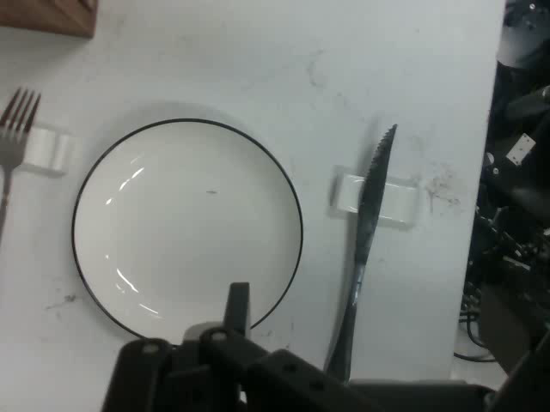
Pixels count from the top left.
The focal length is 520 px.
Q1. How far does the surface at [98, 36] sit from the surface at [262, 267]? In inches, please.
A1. 9.4 in.

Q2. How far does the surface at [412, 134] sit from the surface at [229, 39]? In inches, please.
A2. 6.9 in.

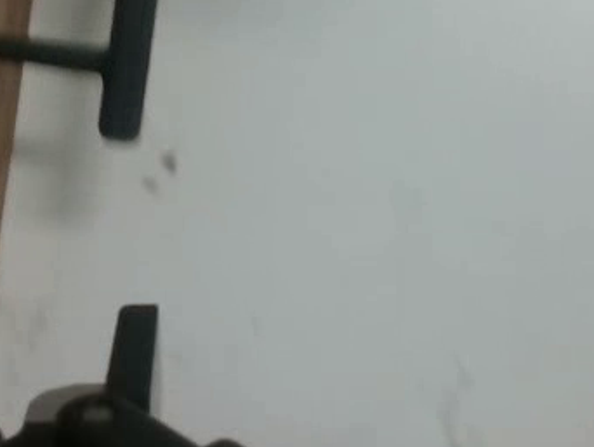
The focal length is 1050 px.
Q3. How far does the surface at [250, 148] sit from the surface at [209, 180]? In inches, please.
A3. 0.8 in.

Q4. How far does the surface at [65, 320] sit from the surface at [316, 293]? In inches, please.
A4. 4.0 in.

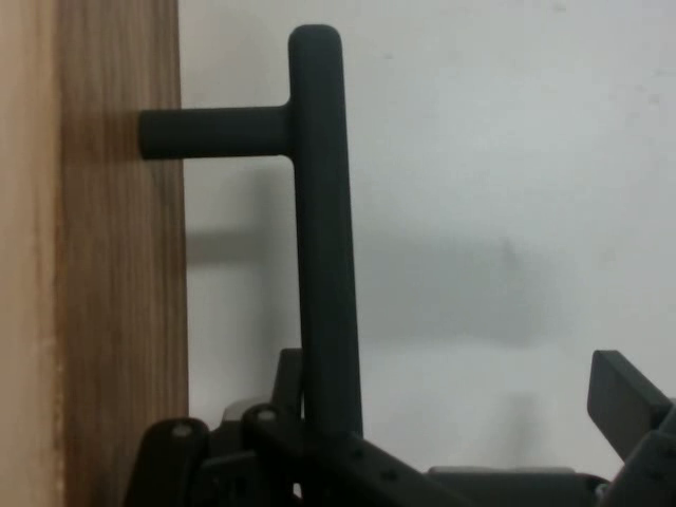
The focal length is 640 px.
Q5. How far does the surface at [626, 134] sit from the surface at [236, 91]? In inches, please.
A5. 5.9 in.

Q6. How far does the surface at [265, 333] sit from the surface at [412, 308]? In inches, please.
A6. 2.2 in.

